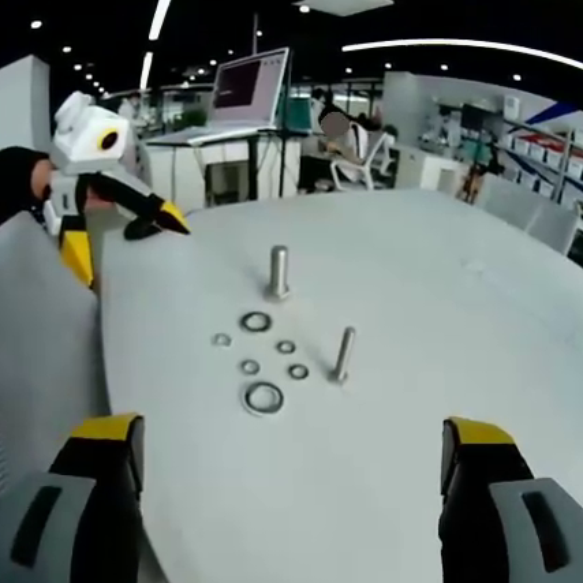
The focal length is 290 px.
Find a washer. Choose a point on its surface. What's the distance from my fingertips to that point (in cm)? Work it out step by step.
Where the fingertips would meet: pixel (290, 427), depth ≈ 12.5 cm
Washer: pixel (264, 397), depth ≈ 23.5 cm
Ahead = object depth - fingertip depth = 23.5 - 12.5 = 11.0 cm
Right of the fingertips ≈ -1.9 cm
Down from the fingertips ≈ 2.6 cm
Distance = √(ahead² + right² + down²) = √(11.0² + (-1.9)² + 2.6²) = 11.5 cm
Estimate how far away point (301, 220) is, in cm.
58.2
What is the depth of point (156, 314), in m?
0.319
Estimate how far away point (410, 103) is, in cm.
395.9
